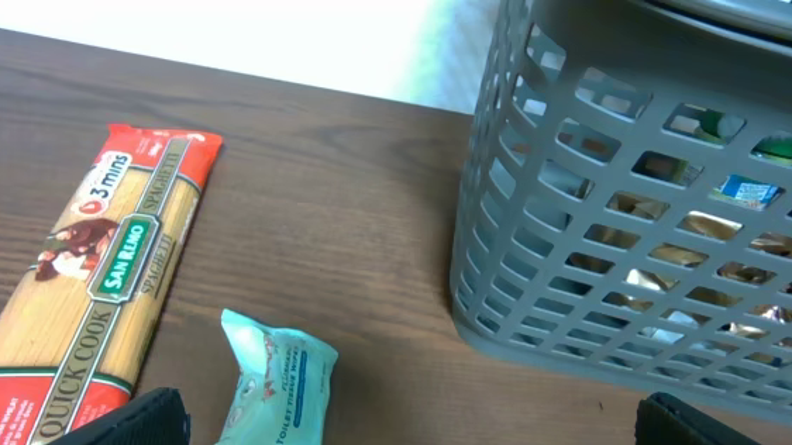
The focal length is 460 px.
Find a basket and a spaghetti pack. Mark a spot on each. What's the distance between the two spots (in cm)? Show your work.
Basket: pixel (656, 265), depth ≈ 23.8 cm
Spaghetti pack: pixel (51, 375), depth ≈ 25.4 cm
Offset in the image plane ≈ 33.5 cm
Depth offset = 25.4 - 23.8 = 1.6 cm
Total distance = √(offset in the image plane² + depth offset²) = √(33.5² + 1.6²) = 33.5 cm
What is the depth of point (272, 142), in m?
0.473
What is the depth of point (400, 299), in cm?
37.9
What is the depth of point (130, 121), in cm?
45.1
